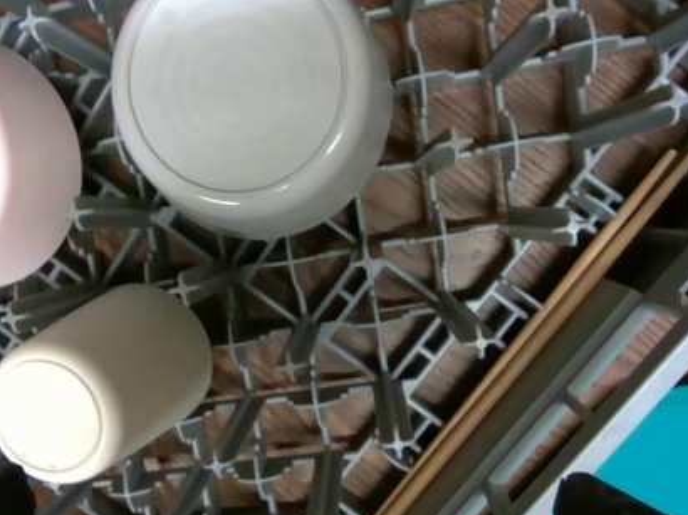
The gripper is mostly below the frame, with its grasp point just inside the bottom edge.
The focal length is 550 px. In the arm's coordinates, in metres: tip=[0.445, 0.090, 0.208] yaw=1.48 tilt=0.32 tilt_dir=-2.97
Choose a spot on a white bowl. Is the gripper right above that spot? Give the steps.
White bowl: pixel (250, 74)
Where the gripper would land: (325, 312)
Gap right in the picture ≈ -0.026 m
Gap up in the picture ≈ 0.100 m
Picture right, in the arm's axes = (cos(yaw), sin(yaw)) = (cos(1.48), sin(1.48)) = (0.091, 0.996)
Picture up, in the arm's axes = (-sin(yaw), cos(yaw)) = (-0.996, 0.091)
Move = gap right * picture right + gap up * picture up = -0.026 * (0.091, 0.996) + 0.100 * (-0.996, 0.091) = (-0.102, -0.017) m
New position = tip + move = (0.445, 0.090) + (-0.102, -0.017) = (0.343, 0.073) m
Length of the move = sqrt((-0.102)^2 + (-0.017)^2) = 0.103 m
Lined up (within 0.02 m)? 0.103 >= 0.02, so no
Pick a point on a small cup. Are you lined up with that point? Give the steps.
Small cup: pixel (104, 378)
Where the gripper would land: (325, 312)
Gap right in the picture ≈ -0.079 m
Gap up in the picture ≈ -0.010 m
Picture right, in the arm's axes = (cos(yaw), sin(yaw)) = (cos(1.48), sin(1.48)) = (0.091, 0.996)
Picture up, in the arm's axes = (-sin(yaw), cos(yaw)) = (-0.996, 0.091)
Move = gap right * picture right + gap up * picture up = -0.079 * (0.091, 0.996) + (-0.010) * (-0.996, 0.091) = (0.003, -0.080) m
New position = tip + move = (0.445, 0.090) + (0.003, -0.080) = (0.448, 0.010) m
Length of the move = sqrt(0.003^2 + (-0.080)^2) = 0.080 m
Lined up (within 0.02 m)? 0.080 >= 0.02, so no
